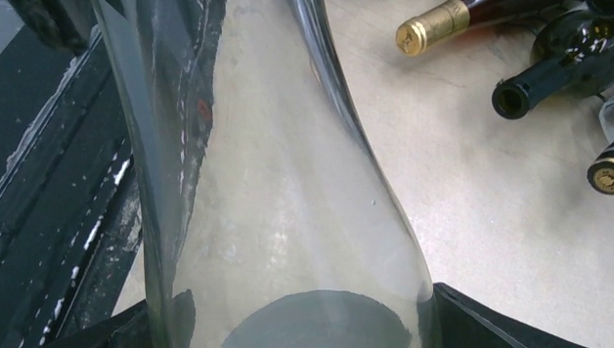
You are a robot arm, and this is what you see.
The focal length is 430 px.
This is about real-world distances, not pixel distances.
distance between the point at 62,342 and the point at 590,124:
18in.
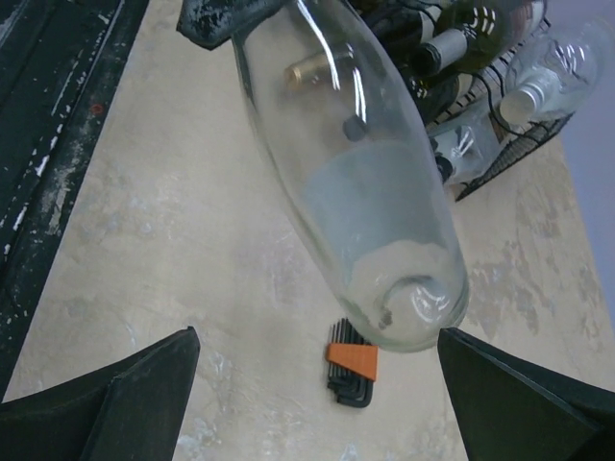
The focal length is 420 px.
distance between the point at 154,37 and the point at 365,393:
16in.
